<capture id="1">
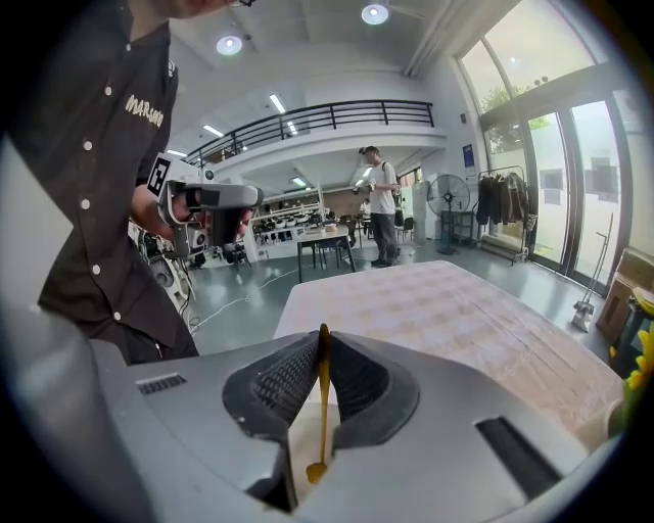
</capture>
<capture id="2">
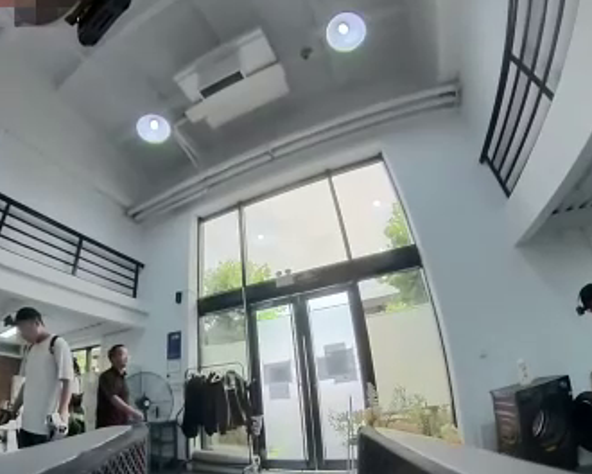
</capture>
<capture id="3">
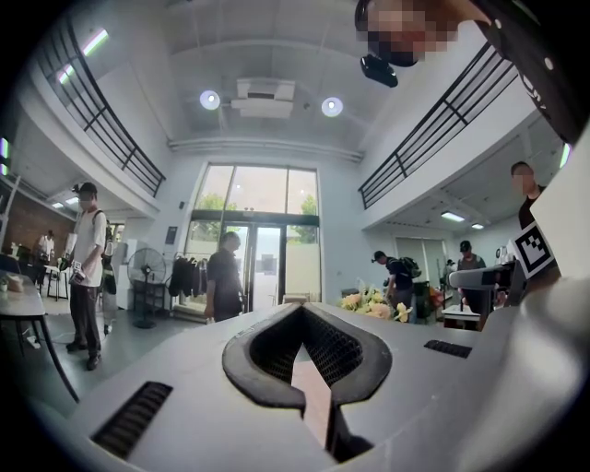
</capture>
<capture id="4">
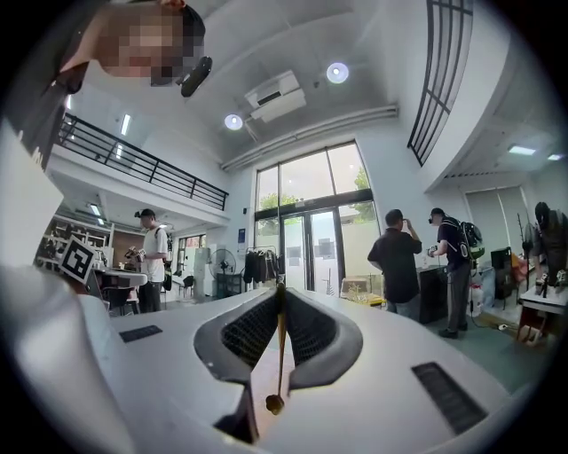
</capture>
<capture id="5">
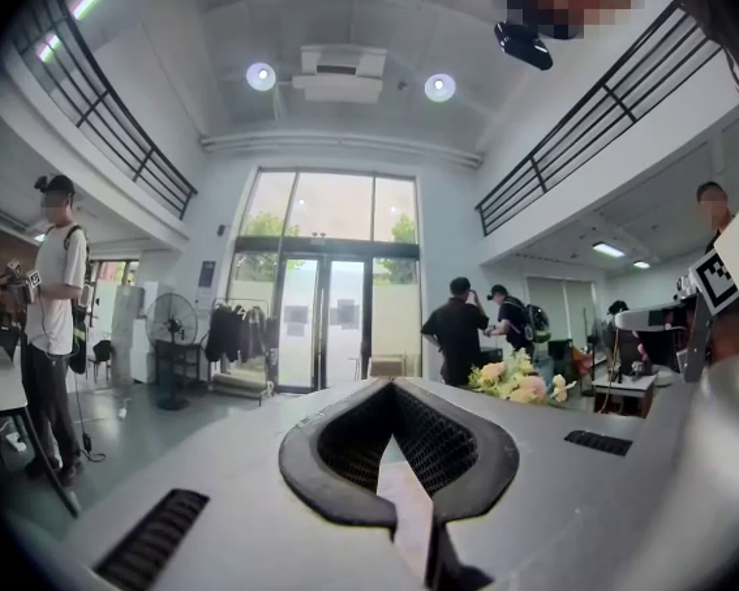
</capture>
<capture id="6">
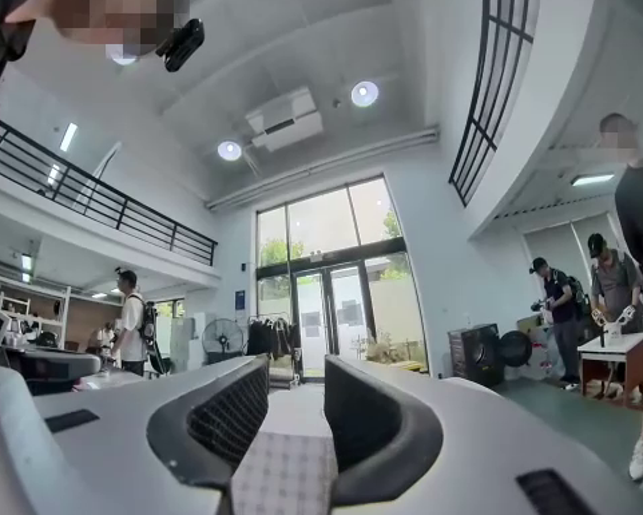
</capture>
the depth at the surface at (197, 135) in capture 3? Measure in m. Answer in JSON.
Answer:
{"answer_m": 3.30}
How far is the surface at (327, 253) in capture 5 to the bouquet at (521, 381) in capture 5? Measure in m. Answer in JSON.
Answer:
{"answer_m": 3.27}
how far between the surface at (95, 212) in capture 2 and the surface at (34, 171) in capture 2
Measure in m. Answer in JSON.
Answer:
{"answer_m": 1.21}
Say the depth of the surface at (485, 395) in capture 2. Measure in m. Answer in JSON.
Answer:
{"answer_m": 2.31}
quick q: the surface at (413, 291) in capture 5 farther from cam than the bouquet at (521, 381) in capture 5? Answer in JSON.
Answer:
{"answer": true}
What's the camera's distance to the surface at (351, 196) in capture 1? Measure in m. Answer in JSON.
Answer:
{"answer_m": 5.56}
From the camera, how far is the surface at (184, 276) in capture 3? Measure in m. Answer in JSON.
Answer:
{"answer_m": 2.27}
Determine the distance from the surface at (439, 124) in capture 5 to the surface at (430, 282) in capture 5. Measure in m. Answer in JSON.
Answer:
{"answer_m": 3.56}
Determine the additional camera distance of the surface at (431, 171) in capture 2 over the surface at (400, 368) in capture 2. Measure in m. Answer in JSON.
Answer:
{"answer_m": 0.85}
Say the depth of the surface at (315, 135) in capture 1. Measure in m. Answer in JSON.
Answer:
{"answer_m": 2.68}
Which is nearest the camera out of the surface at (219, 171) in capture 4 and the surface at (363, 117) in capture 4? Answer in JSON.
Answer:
{"answer": "surface at (363, 117) in capture 4"}
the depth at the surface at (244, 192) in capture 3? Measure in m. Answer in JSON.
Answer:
{"answer_m": 3.56}
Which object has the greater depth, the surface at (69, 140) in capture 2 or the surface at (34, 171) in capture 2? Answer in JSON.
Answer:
{"answer": "surface at (69, 140) in capture 2"}
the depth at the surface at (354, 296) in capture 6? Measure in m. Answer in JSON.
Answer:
{"answer_m": 3.89}
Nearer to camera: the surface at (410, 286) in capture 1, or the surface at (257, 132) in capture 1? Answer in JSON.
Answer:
{"answer": "surface at (410, 286) in capture 1"}
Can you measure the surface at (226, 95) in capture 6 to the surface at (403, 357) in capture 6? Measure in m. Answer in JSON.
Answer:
{"answer_m": 6.04}
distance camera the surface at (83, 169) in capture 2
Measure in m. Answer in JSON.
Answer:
{"answer_m": 3.80}
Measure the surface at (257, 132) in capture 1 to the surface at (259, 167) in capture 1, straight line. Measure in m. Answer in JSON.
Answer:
{"answer_m": 0.97}
